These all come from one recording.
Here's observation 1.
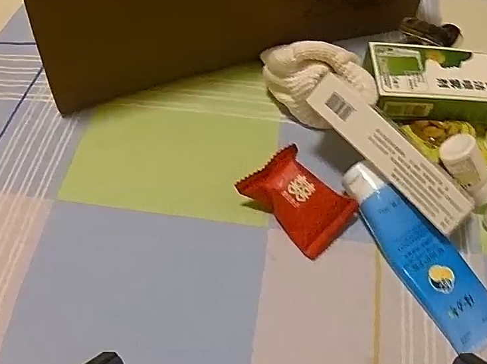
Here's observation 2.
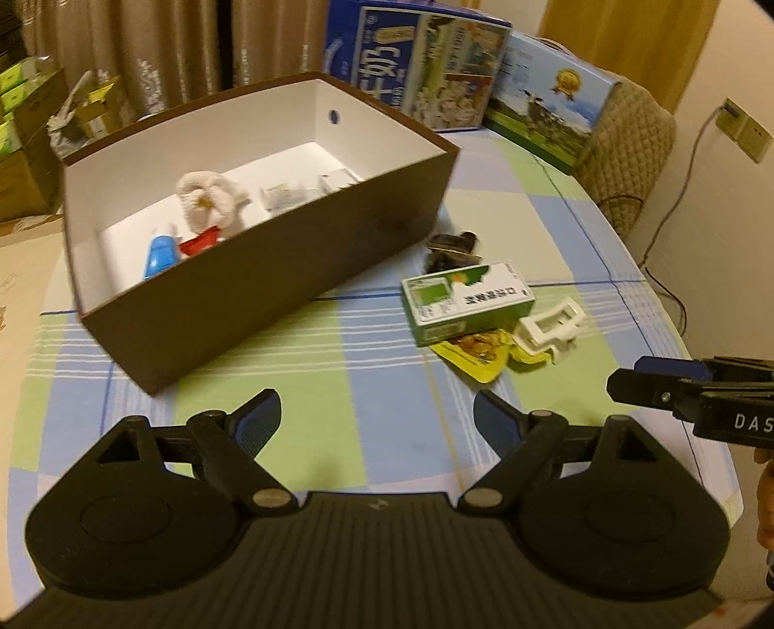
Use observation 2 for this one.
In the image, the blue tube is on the left.
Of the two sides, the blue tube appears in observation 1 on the right.
